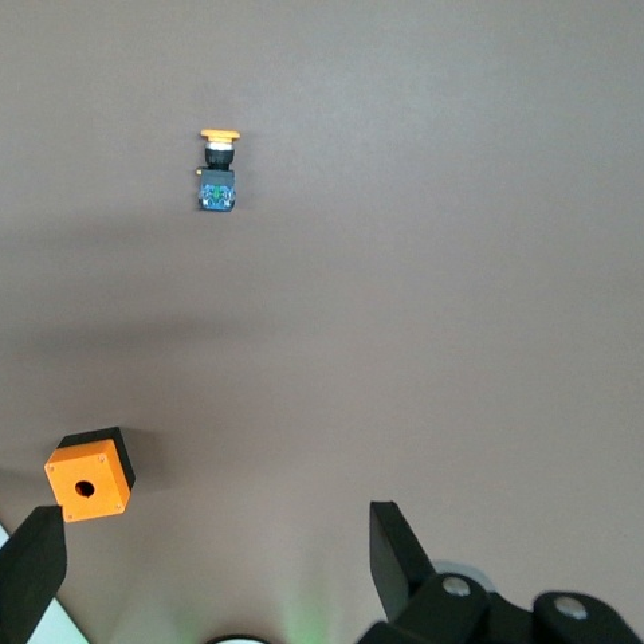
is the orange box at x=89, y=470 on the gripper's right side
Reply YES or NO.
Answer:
NO
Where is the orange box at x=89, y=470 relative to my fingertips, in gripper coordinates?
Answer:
163 mm left, 146 mm down, 389 mm forward
